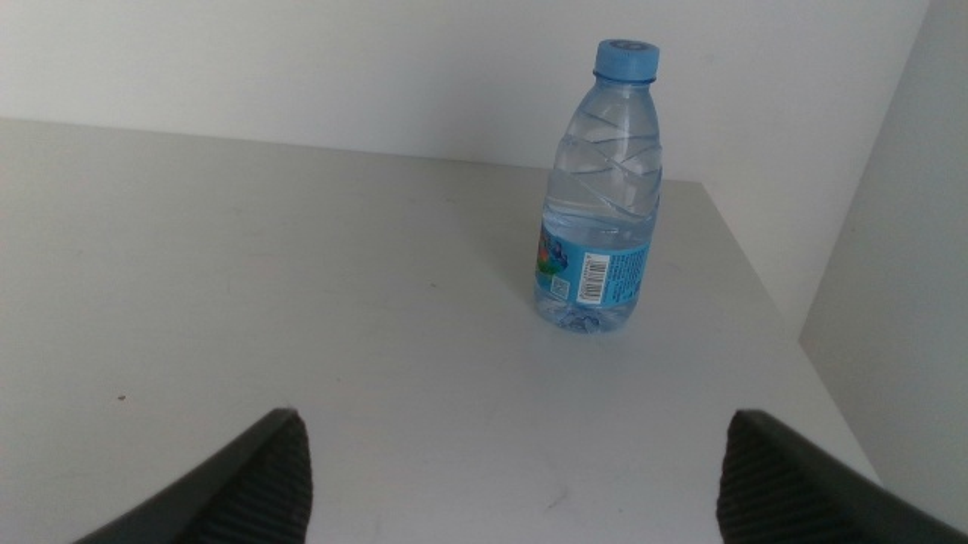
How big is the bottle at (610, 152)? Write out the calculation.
Real size: about 16.6 cm
Endpoints: (577, 330), (631, 41)
Size in the image = sqrt((631 - 577)^2 + (330 - 41)^2) = 294 px
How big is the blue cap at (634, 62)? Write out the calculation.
Real size: about 3.1 cm
Endpoints: (596, 57), (657, 65)
Size in the image = sqrt((657 - 596)^2 + (65 - 57)^2) = 62 px
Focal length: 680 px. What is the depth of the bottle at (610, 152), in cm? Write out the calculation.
Depth = focal length * real size / size in the image = 680 * 16.6 / 294 = 38.4 cm
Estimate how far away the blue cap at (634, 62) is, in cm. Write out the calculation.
Depth = focal length * real size / size in the image = 680 * 3.1 / 62 = 34.0 cm
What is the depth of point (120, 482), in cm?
29.7
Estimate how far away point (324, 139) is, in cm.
63.3
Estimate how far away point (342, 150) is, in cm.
63.3
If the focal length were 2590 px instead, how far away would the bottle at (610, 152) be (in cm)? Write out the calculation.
Depth = focal length * real size / size in the image = 2590 * 16.6 / 294 = 146.2 cm
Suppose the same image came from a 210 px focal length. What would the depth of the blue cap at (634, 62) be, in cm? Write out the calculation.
Depth = focal length * real size / size in the image = 210 * 3.1 / 62 = 10.5 cm
